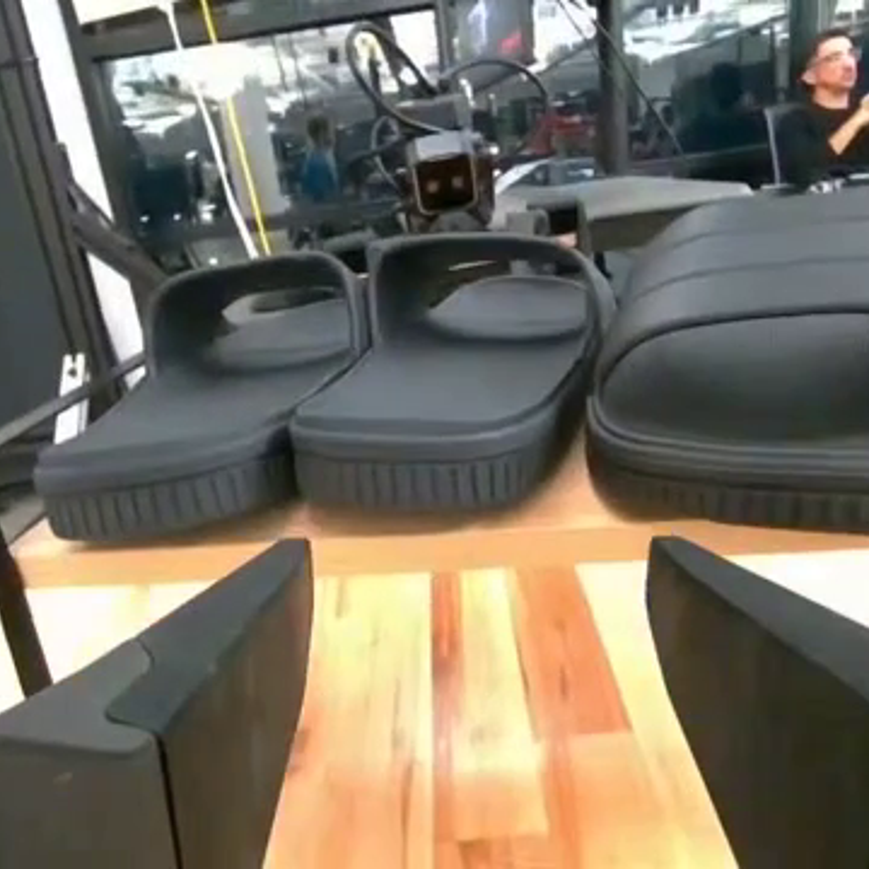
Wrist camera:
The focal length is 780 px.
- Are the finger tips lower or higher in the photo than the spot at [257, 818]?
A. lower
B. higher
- B
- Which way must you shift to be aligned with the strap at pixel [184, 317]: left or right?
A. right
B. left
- B
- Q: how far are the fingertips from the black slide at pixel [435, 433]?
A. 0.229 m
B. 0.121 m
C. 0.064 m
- B
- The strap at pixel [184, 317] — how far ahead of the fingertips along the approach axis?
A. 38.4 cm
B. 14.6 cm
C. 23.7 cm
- C
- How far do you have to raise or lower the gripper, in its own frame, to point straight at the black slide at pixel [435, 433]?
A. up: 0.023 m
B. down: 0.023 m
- B
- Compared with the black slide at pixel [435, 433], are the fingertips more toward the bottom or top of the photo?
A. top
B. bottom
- B
